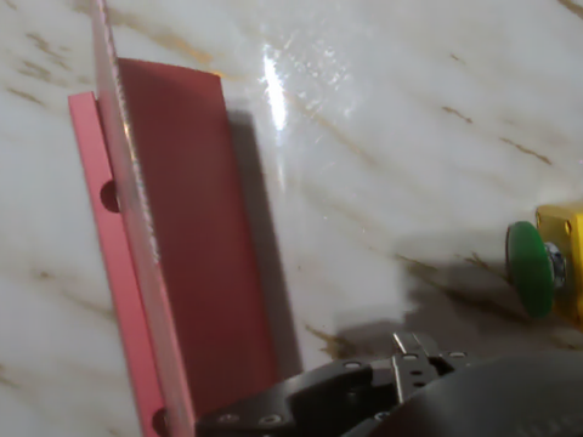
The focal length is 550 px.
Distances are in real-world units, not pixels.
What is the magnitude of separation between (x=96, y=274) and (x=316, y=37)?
0.226 meters

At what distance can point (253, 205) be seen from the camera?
1.261 ft

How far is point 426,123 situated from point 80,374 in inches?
11.93

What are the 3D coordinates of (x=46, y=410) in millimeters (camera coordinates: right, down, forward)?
(-177, 140, 410)

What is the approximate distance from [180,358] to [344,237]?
0.684ft

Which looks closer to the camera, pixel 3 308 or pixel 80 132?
pixel 80 132

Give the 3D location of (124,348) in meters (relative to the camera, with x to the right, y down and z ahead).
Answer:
(-0.117, 0.092, 0.394)

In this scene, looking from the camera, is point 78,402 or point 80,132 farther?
point 78,402

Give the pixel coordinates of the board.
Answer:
[186,219]

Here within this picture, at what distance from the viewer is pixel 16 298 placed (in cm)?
40.5

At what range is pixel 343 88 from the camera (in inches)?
14.63

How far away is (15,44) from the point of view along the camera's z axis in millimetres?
389

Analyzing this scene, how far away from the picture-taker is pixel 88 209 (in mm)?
395

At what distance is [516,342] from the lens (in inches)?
14.82

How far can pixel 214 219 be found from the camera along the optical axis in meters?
0.350

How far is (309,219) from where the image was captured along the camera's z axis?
382 mm

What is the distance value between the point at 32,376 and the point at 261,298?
0.178 metres

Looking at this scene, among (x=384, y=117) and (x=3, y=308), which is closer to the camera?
(x=384, y=117)
